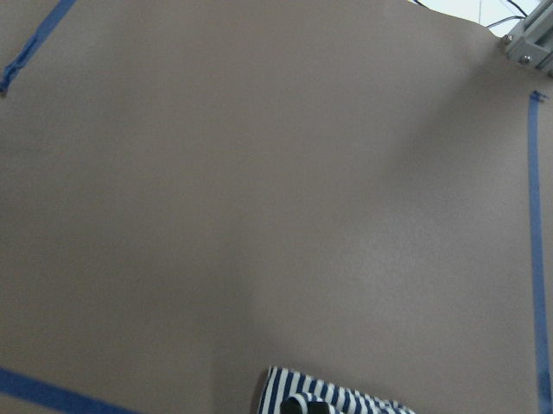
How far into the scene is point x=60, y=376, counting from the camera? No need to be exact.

It's roughly 21cm from the lens.

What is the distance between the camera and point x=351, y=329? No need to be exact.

The camera is 25cm from point x=351, y=329.

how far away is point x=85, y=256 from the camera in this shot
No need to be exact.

Roughly 23cm from the viewpoint.

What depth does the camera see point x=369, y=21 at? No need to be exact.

About 37cm from the camera.

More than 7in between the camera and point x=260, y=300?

Yes.

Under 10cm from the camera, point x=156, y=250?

No.

